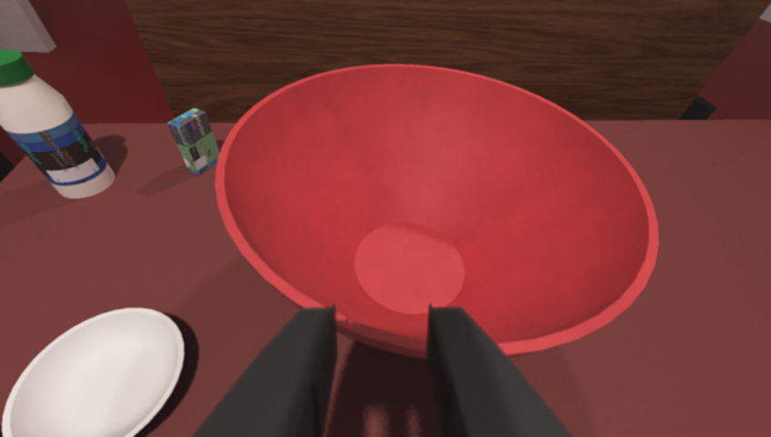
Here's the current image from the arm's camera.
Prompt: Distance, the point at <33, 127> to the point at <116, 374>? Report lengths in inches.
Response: 7.8 inches

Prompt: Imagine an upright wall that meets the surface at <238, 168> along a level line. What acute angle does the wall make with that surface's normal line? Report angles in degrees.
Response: 76 degrees

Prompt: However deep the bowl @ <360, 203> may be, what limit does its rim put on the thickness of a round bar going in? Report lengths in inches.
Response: 9.0 inches

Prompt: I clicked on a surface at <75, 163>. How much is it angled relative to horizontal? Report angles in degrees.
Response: 90 degrees

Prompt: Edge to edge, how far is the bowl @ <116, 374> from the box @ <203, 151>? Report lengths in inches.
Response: 6.1 inches

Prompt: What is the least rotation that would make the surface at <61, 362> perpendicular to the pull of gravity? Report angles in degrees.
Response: 47 degrees

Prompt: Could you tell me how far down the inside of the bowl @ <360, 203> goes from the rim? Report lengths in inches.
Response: 4.4 inches

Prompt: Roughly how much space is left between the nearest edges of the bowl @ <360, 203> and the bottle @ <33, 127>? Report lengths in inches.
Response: 6.9 inches

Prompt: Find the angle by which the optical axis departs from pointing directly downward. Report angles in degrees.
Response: 43 degrees

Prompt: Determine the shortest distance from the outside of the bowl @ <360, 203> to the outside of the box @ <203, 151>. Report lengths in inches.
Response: 4.7 inches

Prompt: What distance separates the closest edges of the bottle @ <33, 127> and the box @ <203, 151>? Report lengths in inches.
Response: 2.6 inches

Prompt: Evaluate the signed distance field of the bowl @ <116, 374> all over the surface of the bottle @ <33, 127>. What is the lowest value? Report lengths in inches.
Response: 5.9 inches

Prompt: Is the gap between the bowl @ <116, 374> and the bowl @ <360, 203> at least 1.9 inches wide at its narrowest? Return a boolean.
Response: true

